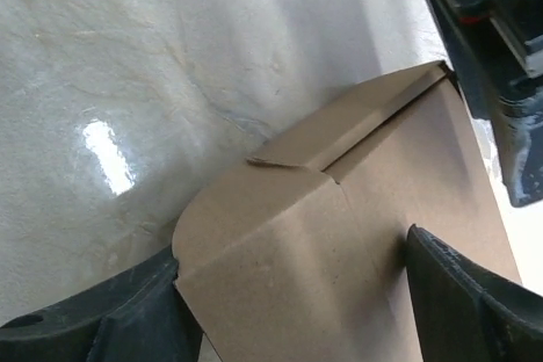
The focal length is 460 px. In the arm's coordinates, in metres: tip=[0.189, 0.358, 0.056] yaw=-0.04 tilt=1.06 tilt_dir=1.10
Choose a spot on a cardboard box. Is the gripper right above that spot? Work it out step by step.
Cardboard box: at (292, 282)
Going straight down, the gripper lands at: (308, 237)
Error right in the picture ≈ -0.022 m
Error up in the picture ≈ -0.009 m
Picture right, in the arm's axes = (cos(yaw), sin(yaw)) = (cos(-0.04), sin(-0.04)) = (0.999, -0.040)
Picture up, in the arm's axes = (-sin(yaw), cos(yaw)) = (0.040, 0.999)
Move = error right × picture right + error up × picture up = -0.022 × (0.999, -0.040) + (-0.009) × (0.040, 0.999) = (-0.022, -0.008) m
Goal = tip + move = (0.189, 0.358) + (-0.022, -0.008) = (0.167, 0.350) m
Distance to move = √((-0.022)² + (-0.008)²) = 0.023 m
Lined up (within 0.02 m)? 0.023 ≥ 0.02, so no
